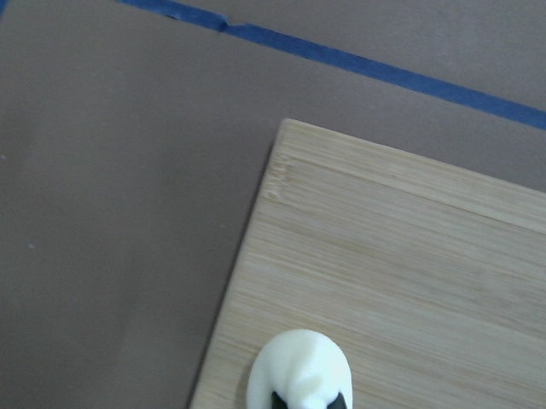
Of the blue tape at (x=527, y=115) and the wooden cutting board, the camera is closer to the wooden cutting board.
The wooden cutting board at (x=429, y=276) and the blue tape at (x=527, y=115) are one hundred seven millimetres apart.
